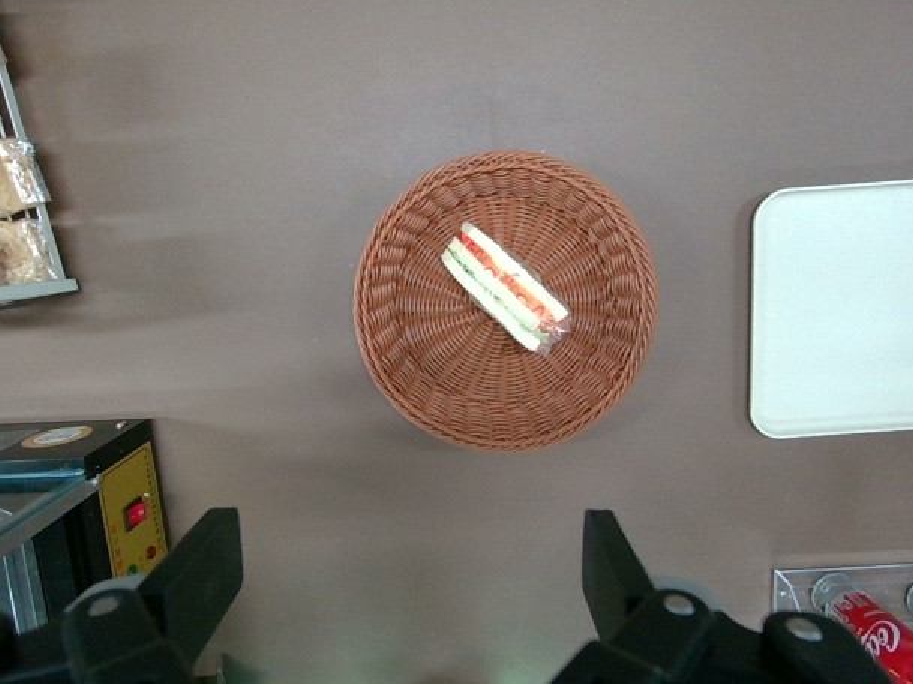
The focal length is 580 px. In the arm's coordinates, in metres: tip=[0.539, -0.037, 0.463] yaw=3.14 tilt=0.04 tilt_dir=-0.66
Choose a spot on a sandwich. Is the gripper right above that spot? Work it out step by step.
Sandwich: at (504, 287)
Spot straight below the gripper: (458, 320)
Gap right in the image ~ 0.044 m
Gap up in the image ~ 0.039 m
Image right, in the arm's axes = (cos(yaw), sin(yaw)) = (cos(3.14), sin(3.14)) = (-1.000, 0.002)
Image up, in the arm's axes = (-sin(yaw), cos(yaw)) = (-0.002, -1.000)
Move = gap right * image right + gap up * image up = 0.044 * (-1.000, 0.002) + 0.039 * (-0.002, -1.000) = (-0.044, -0.039) m
Goal = tip + move = (0.539, -0.037) + (-0.044, -0.039) = (0.495, -0.076) m
Length of the move = sqrt((-0.044)**2 + (-0.039)**2) = 0.059 m
Lined up (within 0.02 m)? 0.059 >= 0.02, so no
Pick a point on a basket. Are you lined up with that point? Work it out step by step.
Basket: at (411, 359)
Spot straight below the gripper: (458, 320)
Gap right in the image ~ -0.049 m
Gap up in the image ~ -0.040 m
Image right, in the arm's axes = (cos(yaw), sin(yaw)) = (cos(3.14), sin(3.14)) = (-1.000, 0.002)
Image up, in the arm's axes = (-sin(yaw), cos(yaw)) = (-0.002, -1.000)
Move = gap right * image right + gap up * image up = -0.049 * (-1.000, 0.002) + (-0.040) * (-0.002, -1.000) = (0.049, 0.040) m
Goal = tip + move = (0.539, -0.037) + (0.049, 0.040) = (0.588, 0.003) m
Length of the move = sqrt(0.049**2 + 0.040**2) = 0.063 m
Lined up (within 0.02 m)? 0.063 >= 0.02, so no
